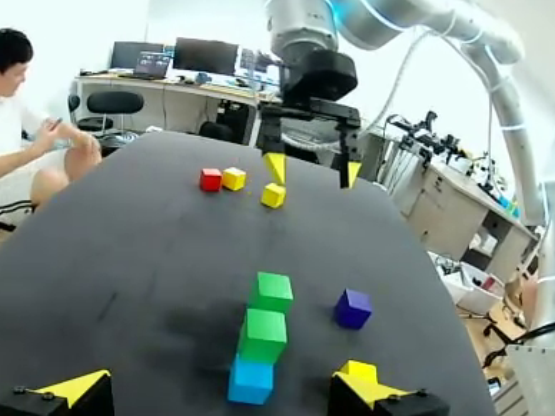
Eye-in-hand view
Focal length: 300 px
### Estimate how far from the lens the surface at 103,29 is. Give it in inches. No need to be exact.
~93 in.

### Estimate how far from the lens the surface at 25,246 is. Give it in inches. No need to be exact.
~11 in.

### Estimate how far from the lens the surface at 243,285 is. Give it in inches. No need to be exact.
~13 in.

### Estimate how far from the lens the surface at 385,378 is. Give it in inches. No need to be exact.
~11 in.

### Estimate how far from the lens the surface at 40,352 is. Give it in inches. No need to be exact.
~7 in.

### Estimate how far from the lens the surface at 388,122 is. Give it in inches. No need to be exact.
~100 in.

